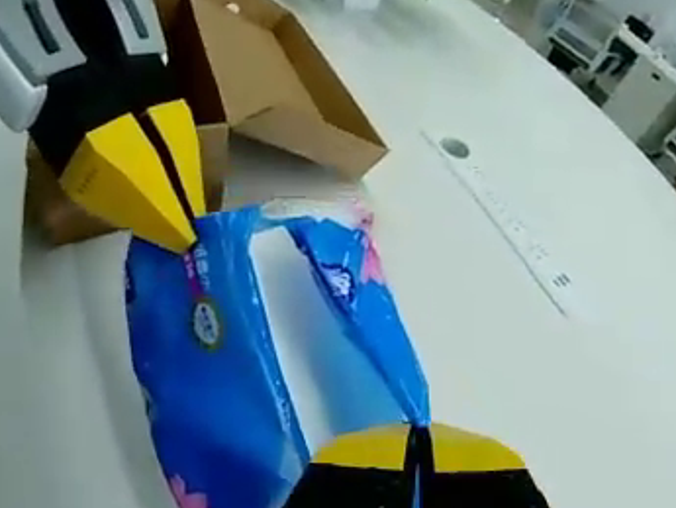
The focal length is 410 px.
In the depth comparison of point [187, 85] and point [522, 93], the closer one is point [187, 85].
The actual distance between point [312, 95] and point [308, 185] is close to 13.1 centimetres.
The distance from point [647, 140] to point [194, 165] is 322.6 centimetres.
